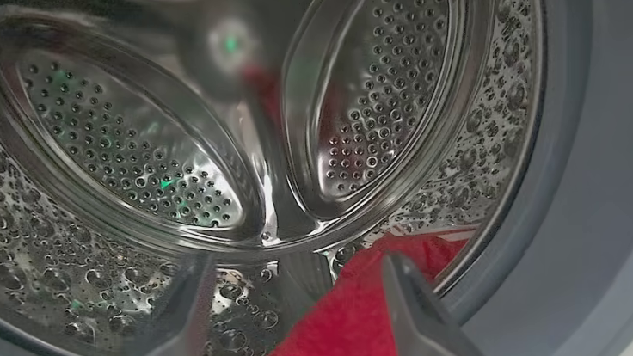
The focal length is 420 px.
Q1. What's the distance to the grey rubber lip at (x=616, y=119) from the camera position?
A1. 132 mm

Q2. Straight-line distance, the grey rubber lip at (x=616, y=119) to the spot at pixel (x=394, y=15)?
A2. 359 mm

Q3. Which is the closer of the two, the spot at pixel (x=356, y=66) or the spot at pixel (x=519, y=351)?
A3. the spot at pixel (x=519, y=351)

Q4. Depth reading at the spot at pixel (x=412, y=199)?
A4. 483 mm

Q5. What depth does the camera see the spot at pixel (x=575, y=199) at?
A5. 151 mm

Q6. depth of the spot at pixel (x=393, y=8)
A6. 455 mm

